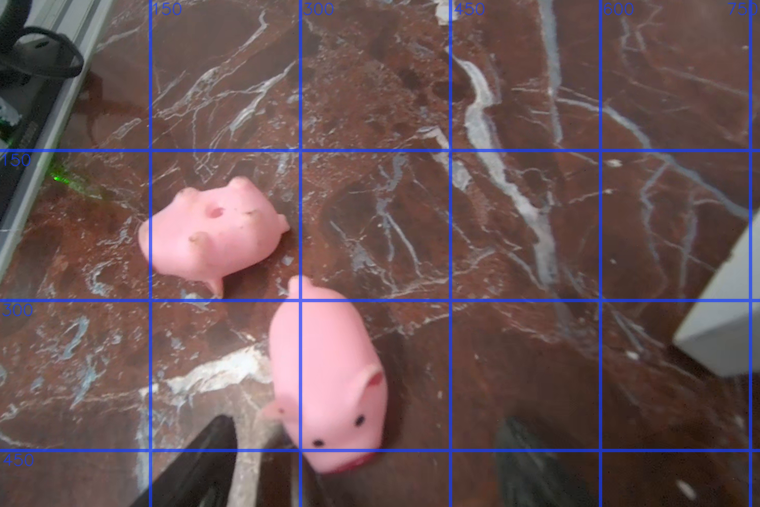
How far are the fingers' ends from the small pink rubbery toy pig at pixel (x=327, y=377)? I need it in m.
0.018
